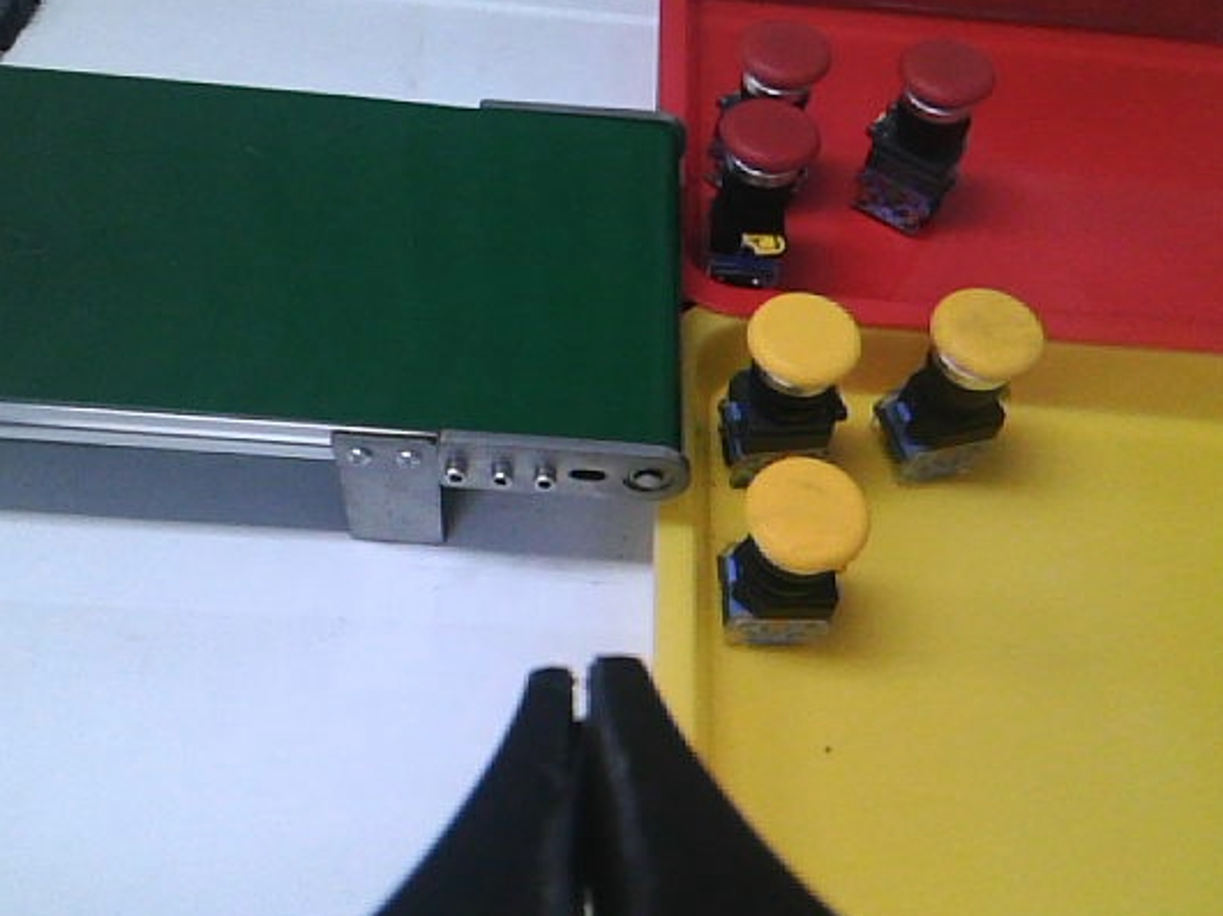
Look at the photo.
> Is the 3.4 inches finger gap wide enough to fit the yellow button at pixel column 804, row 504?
Yes.
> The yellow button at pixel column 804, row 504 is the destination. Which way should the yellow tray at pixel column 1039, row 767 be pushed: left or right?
Left.
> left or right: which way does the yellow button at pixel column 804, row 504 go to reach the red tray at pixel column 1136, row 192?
Right.
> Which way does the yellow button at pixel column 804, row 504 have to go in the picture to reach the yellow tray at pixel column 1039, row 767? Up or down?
Down.
